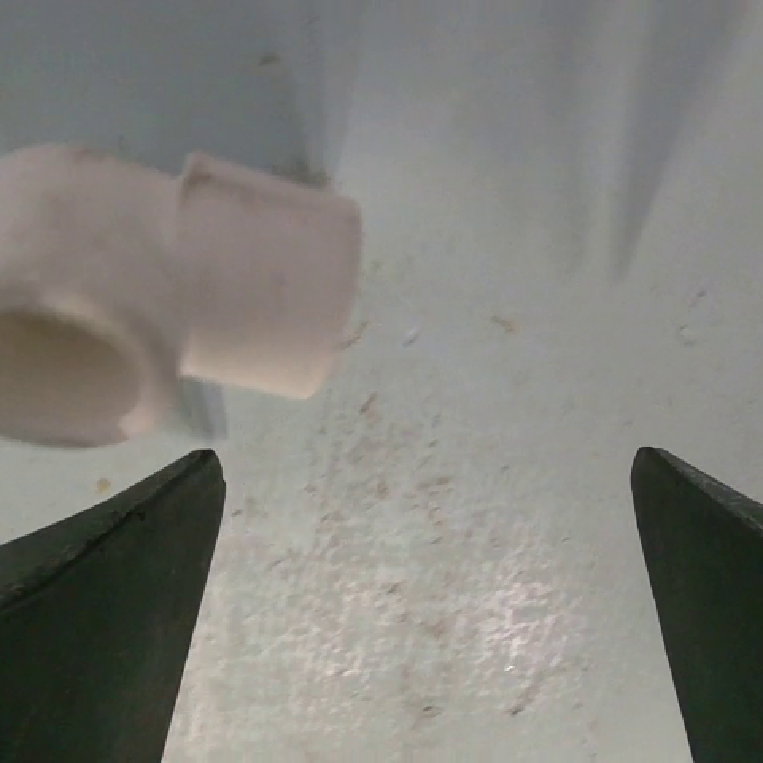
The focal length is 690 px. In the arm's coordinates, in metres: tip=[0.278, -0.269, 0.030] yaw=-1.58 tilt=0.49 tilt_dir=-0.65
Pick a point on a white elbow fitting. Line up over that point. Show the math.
White elbow fitting: pixel (216, 255)
Going straight down, the gripper lands at: (401, 414)
Gap right in the picture ~ -0.036 m
Gap up in the picture ~ 0.057 m
Picture right, in the arm's axes = (cos(yaw), sin(yaw)) = (cos(-1.58), sin(-1.58)) = (-0.009, -1.000)
Picture up, in the arm's axes = (-sin(yaw), cos(yaw)) = (1.000, -0.009)
Move = gap right * picture right + gap up * picture up = -0.036 * (-0.009, -1.000) + 0.057 * (1.000, -0.009) = (0.057, 0.035) m
Goal = tip + move = (0.278, -0.269) + (0.057, 0.035) = (0.335, -0.234) m
Distance to move = sqrt(0.057**2 + 0.035**2) = 0.067 m
Lined up before moving (within 0.02 m)? 0.067 >= 0.02, so no
